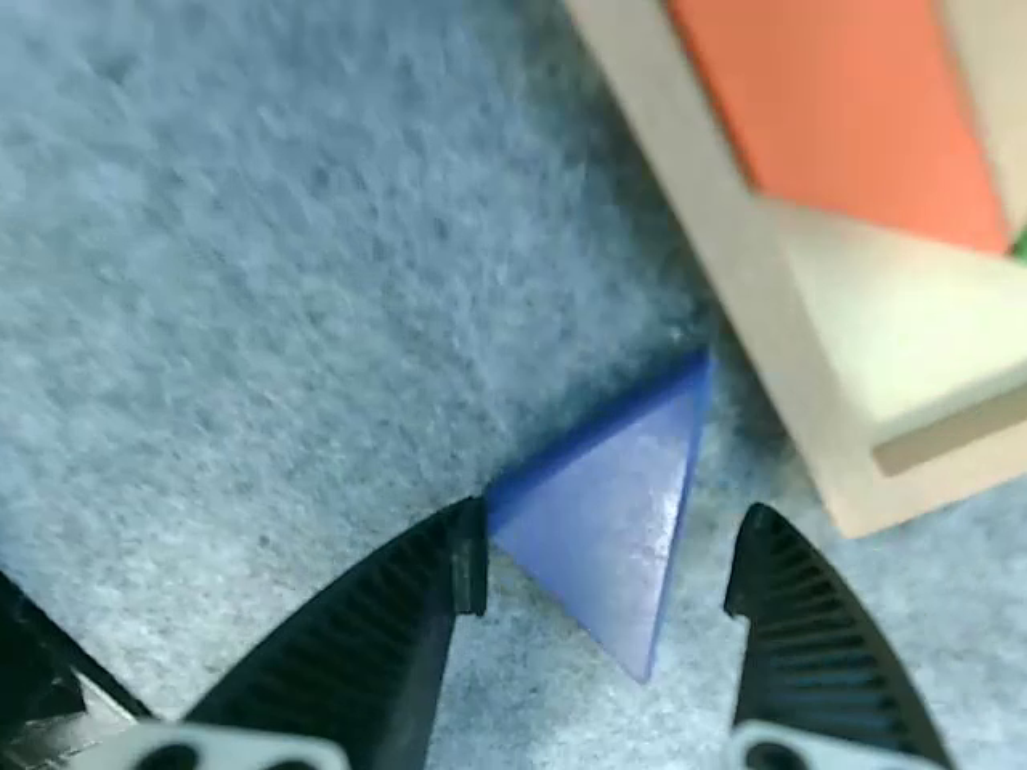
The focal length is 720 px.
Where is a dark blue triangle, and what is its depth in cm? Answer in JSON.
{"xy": [620, 504], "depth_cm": 11.6}
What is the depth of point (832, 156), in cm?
8.9
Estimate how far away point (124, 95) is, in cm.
9.7
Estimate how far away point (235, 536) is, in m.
0.132
